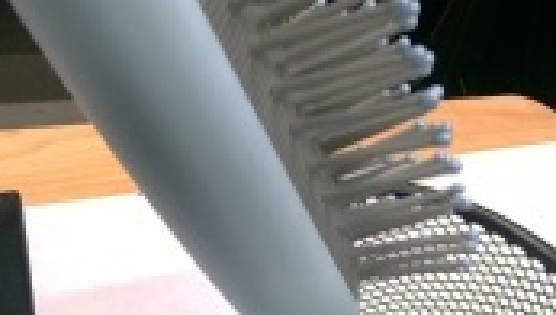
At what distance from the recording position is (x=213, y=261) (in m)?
0.09

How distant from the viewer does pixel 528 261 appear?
0.18m

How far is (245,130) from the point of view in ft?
0.25

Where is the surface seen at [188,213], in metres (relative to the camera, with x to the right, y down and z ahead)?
(-0.010, 0.006, 0.079)

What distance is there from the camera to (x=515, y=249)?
0.18 metres

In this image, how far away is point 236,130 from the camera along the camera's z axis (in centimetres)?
7.4

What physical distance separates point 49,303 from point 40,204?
8.6 cm

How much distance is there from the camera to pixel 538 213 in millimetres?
390

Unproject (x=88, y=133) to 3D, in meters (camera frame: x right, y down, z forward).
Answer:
(-0.105, -0.013, 0.389)

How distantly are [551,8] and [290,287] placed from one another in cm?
152.0

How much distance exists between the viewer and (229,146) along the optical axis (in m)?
0.07

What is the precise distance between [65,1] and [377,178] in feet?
0.16

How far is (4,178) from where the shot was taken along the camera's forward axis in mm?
338
